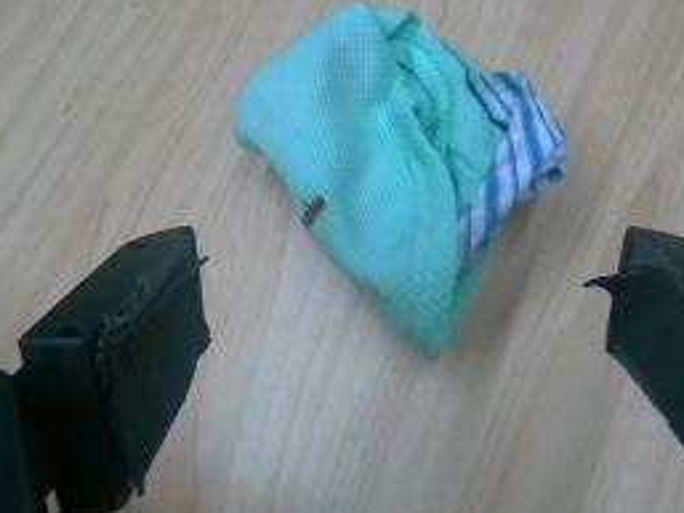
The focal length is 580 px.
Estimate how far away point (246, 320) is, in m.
0.241
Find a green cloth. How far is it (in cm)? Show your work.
Location: (363, 118)
Endpoints: (318, 239), (472, 96)
Span in the image = √((472 − 318)² + (239 − 96)²) = 210 px
Physical span ≈ 7.6 cm
Depth = focal length × physical span / span in the image = 580 × 7.6 / 210 = 21.0 cm
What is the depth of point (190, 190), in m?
0.275
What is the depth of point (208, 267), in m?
0.257
